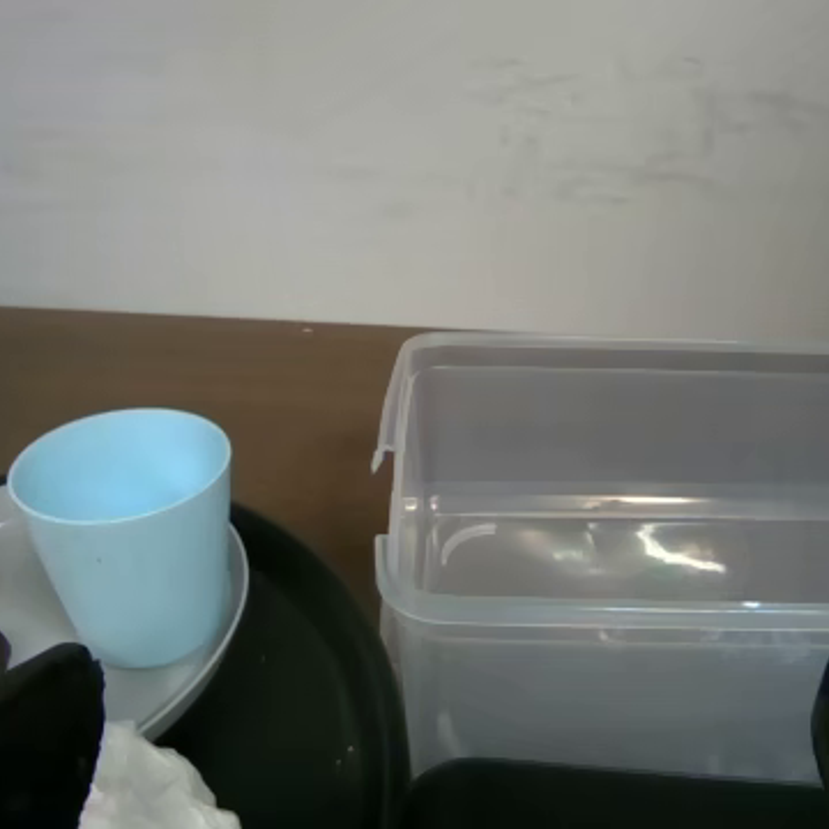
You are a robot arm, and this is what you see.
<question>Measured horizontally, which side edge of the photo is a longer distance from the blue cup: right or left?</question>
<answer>Right.</answer>
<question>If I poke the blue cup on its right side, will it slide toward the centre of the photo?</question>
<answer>No.</answer>
